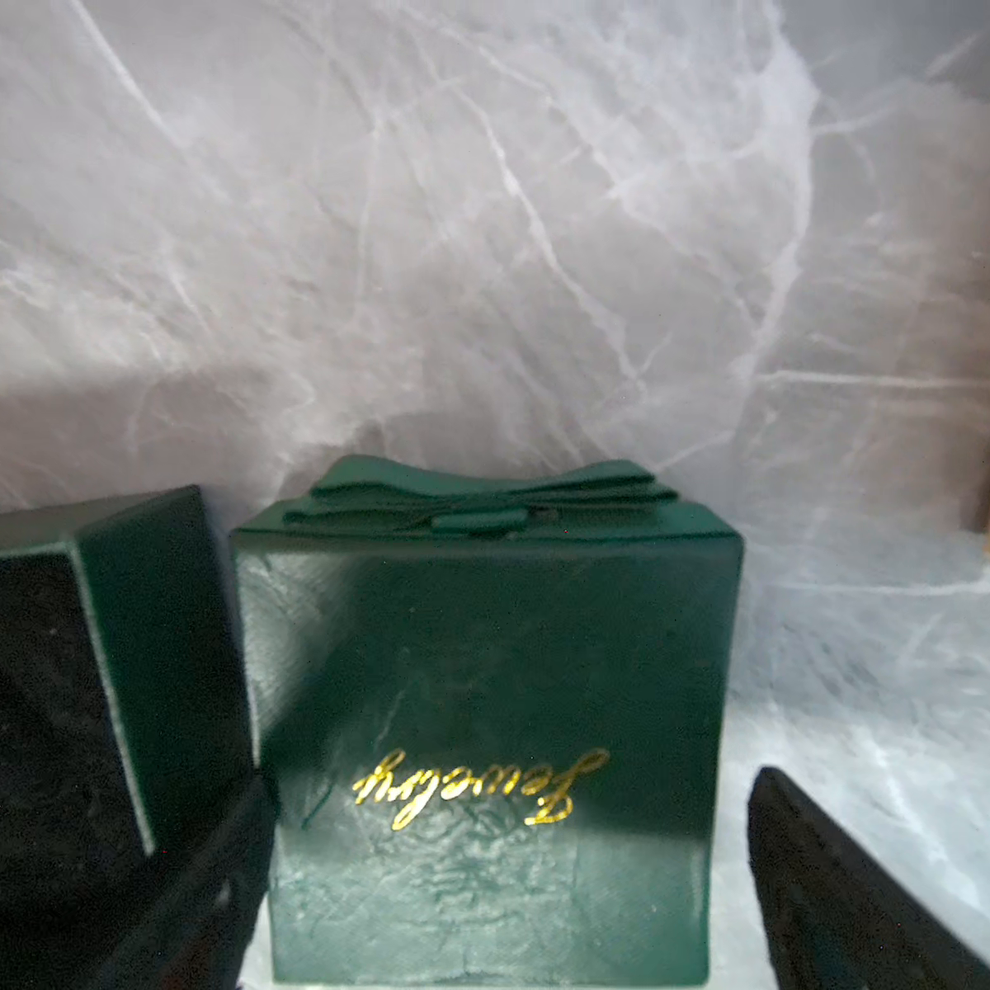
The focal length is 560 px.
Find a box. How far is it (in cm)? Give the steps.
Position in the image: (422, 871)
Edge pixels: (258, 718), (720, 726)
Span in pixels = √((720 − 258)² + (726 − 718)²) = 462 px
True span ≈ 7.3 cm
Depth = focal length × true span ÷ span in pixels = 560 × 7.3 ÷ 462 = 8.8 cm
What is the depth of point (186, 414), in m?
0.107
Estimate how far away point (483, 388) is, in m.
0.105
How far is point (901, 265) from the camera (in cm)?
10.0
